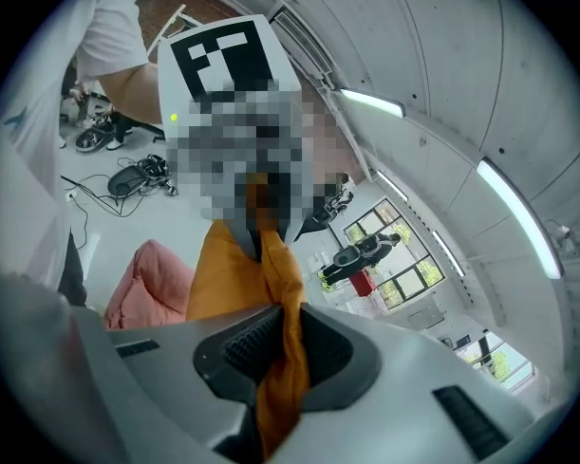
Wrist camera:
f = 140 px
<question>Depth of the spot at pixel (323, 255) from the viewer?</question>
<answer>Approximately 352.0 centimetres.</answer>
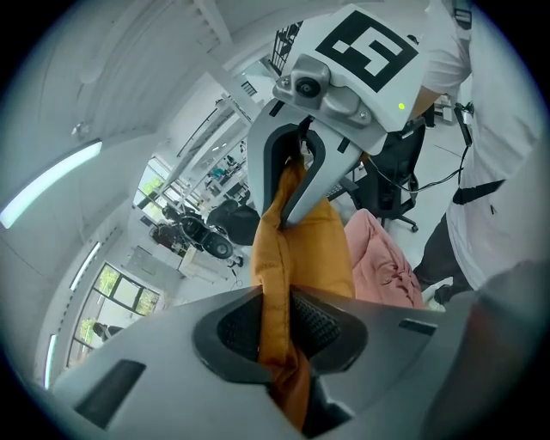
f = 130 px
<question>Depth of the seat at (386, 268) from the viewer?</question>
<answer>Approximately 32.2 centimetres.</answer>
